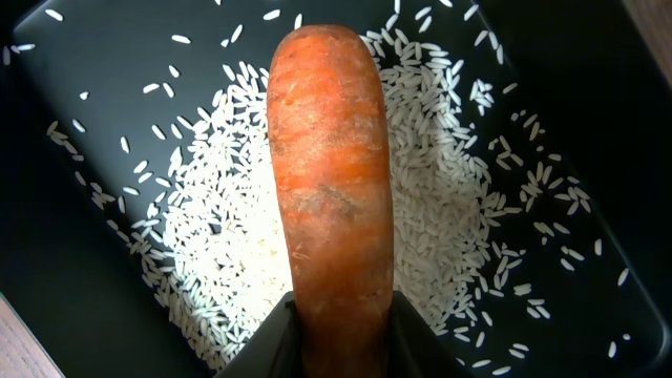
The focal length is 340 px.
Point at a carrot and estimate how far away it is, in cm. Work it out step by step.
Location: (331, 167)
Edges: (279, 207), (390, 197)
Size in pixels = √((390 − 279)² + (207 − 197)²) = 111 px
Real size ≈ 2.6 cm
Distance = focal length × real size / size in pixels = 340 × 2.6 / 111 = 8.0 cm
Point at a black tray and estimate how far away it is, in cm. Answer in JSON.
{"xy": [63, 261], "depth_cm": 12.1}
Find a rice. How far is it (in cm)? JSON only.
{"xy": [441, 210], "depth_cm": 12.8}
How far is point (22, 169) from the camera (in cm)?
12.5
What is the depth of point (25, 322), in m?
0.101
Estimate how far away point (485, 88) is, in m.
0.122
